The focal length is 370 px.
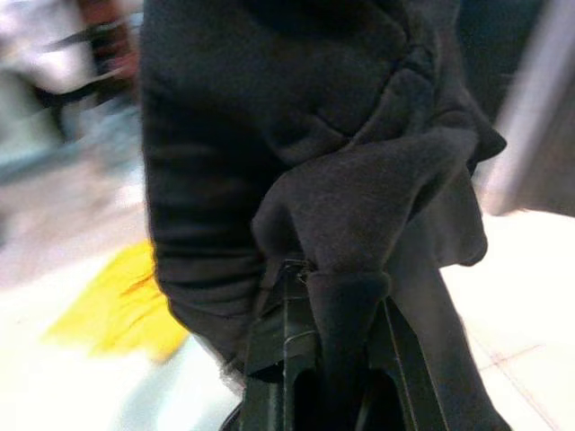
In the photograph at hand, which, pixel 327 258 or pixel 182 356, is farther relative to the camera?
pixel 182 356

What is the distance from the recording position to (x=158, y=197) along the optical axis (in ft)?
0.331

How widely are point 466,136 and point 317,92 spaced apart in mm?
36

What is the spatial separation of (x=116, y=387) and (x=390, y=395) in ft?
3.111

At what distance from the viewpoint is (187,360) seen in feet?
2.849

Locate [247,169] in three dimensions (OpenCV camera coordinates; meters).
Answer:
(-0.010, -0.011, 0.093)

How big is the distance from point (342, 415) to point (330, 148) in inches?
2.13

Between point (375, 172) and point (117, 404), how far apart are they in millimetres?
940

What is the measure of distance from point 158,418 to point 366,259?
880 mm

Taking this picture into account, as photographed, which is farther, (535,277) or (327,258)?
(535,277)

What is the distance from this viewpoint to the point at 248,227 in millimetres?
106

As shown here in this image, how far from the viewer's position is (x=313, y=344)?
0.216 ft

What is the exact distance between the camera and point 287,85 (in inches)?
3.03

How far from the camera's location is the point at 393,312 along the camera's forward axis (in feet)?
0.228

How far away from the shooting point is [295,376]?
62 mm

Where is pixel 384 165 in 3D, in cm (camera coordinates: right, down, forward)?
(1.9, -0.9, 7.0)

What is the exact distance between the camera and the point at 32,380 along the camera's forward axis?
860 millimetres

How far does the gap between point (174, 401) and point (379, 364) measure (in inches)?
34.33

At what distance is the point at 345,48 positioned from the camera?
7.7 cm

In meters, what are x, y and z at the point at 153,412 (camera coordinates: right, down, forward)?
(-0.290, 0.436, 0.784)
